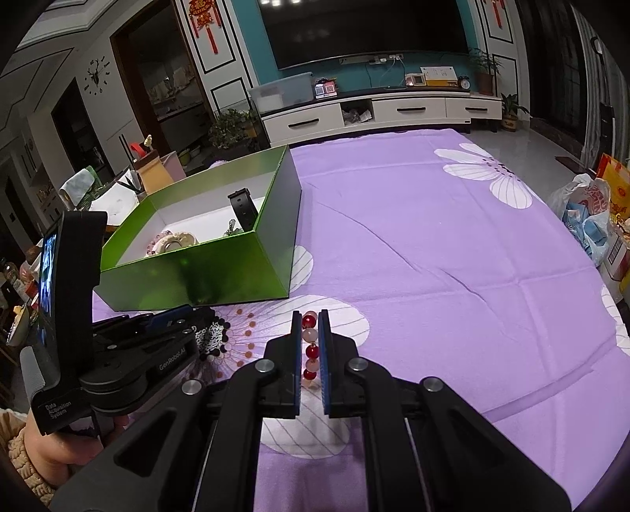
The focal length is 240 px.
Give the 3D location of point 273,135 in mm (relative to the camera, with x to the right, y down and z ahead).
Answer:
(-296, -939, 1712)

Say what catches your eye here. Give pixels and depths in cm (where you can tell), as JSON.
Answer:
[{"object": "red bead bracelet", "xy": [312, 339]}, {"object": "purple-clothed counter", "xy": [433, 236], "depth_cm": 21.8}]

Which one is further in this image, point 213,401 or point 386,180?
point 386,180

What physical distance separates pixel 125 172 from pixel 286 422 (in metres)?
0.72

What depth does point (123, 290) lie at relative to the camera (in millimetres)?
215

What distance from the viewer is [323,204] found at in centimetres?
30.7

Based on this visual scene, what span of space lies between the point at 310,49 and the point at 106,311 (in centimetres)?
210.1

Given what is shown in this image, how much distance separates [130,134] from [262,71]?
1.66 metres

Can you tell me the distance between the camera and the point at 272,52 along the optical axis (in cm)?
145.8

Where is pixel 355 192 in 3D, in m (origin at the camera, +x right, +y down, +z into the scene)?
(0.058, -0.084, 0.311)

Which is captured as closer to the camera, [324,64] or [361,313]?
[361,313]

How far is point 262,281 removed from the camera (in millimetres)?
189

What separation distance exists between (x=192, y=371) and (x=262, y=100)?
1888mm

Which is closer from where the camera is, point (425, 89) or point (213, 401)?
point (213, 401)

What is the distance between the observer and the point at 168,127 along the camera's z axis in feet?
8.08

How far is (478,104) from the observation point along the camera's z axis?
4.350 feet

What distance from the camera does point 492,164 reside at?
292mm

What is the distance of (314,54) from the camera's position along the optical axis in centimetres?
144.2
